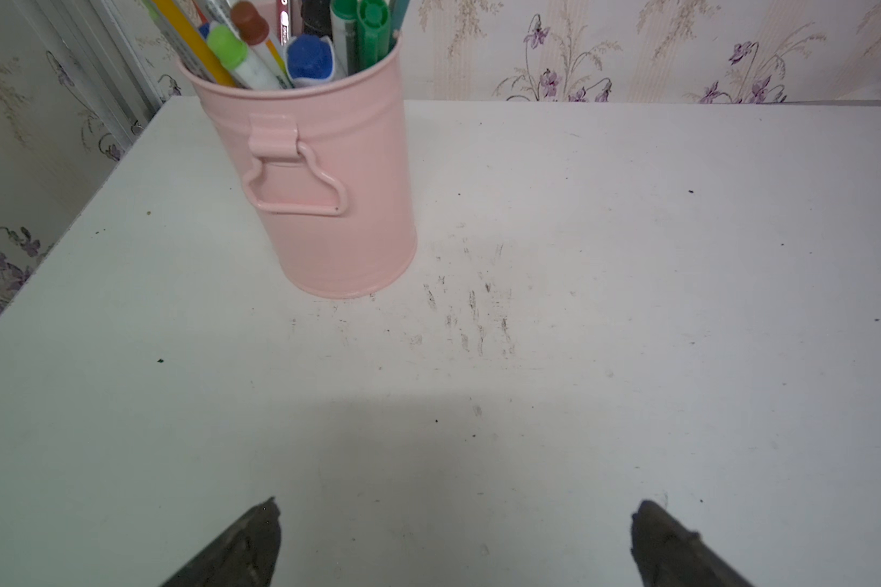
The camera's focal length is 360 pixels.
* **fingers-to-pink metal cup at [330, 182] vertical offset, gripper frame:** 0.065 metres up
* **tool tip to the pink metal cup at [330, 182] along axis:** 0.106 metres
* **end effector lateral offset to the pink metal cup at [330, 182]:** 0.055 metres to the left
